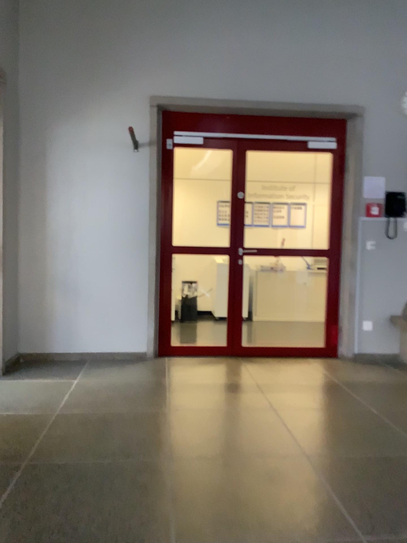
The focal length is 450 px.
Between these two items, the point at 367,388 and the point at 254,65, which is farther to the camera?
the point at 254,65

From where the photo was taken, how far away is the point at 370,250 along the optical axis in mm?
4449

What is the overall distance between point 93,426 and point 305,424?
129cm

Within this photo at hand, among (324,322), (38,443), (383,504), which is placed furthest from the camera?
(324,322)

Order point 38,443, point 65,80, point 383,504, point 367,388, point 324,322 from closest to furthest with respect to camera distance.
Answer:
1. point 383,504
2. point 38,443
3. point 367,388
4. point 65,80
5. point 324,322

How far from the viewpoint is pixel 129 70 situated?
4.16 m

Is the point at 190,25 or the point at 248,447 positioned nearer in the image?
the point at 248,447

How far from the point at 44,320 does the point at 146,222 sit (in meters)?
1.32

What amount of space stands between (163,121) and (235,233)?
1.28 meters

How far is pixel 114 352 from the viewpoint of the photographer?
427 centimetres

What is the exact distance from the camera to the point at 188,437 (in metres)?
2.54

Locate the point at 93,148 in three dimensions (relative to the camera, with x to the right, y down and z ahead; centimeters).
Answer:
(-102, -109, 417)

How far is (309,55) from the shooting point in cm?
430

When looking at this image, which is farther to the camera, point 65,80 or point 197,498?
point 65,80

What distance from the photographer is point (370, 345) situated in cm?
451

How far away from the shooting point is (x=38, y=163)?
13.5ft

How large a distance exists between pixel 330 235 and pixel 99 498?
11.2 feet

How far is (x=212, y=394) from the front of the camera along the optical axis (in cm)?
328

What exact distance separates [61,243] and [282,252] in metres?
2.15

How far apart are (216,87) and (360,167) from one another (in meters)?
1.62

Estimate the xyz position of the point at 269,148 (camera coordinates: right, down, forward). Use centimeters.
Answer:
(66, -115, 440)

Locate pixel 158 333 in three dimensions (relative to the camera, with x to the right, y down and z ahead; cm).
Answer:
(-42, 65, 430)

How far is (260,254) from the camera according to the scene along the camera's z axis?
14.5ft
